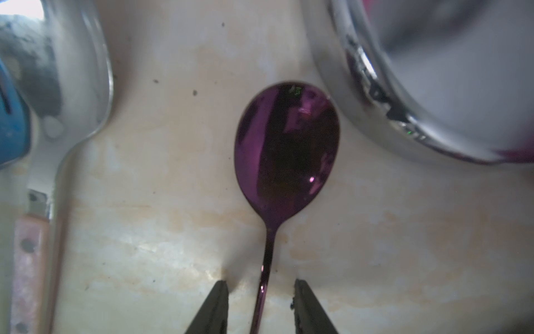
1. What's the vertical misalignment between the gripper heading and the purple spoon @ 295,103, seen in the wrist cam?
Up 77 millimetres.
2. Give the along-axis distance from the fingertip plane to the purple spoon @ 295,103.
13 millimetres.
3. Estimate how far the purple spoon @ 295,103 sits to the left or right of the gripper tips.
Right 7 millimetres.
